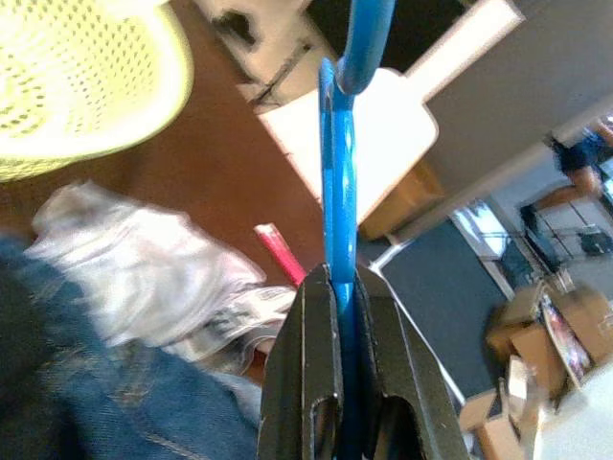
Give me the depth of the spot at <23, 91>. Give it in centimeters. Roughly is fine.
35 centimeters.
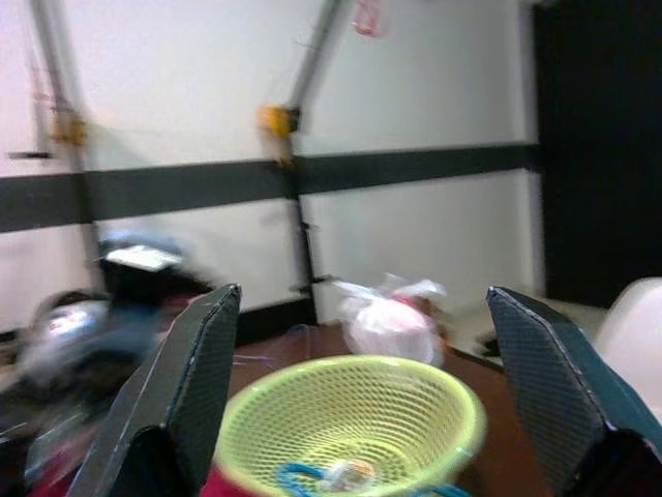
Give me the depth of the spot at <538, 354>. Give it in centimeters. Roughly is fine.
8 centimeters.
